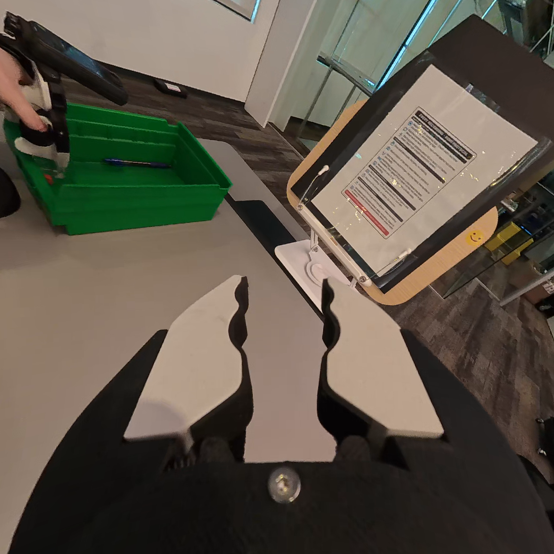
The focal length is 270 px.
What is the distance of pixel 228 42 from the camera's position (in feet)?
9.471

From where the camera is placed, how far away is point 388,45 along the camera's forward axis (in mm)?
4228

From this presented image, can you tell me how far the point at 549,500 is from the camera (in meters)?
0.847

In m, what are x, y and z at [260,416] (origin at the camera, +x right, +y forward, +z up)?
(-0.024, 0.390, -0.206)

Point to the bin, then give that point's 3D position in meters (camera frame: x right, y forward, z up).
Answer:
(132, 201), at (-0.231, 0.456, 0.118)

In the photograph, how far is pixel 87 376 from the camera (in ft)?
1.086

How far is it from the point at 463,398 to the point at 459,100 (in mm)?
527

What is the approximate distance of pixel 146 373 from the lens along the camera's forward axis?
77 millimetres

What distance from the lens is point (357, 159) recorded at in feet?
1.691

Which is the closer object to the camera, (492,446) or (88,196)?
(492,446)

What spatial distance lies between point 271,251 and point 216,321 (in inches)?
22.20

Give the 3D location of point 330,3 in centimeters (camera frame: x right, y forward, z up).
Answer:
(53.1, 285.4, 267.1)

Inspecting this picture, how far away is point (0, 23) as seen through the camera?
1.967m

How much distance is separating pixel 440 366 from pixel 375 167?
19.49 inches

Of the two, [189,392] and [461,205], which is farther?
[461,205]

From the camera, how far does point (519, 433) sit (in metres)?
1.777

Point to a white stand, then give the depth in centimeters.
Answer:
(308, 261), 68.7 centimeters

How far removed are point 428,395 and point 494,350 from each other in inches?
123.33

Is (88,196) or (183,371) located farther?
(88,196)
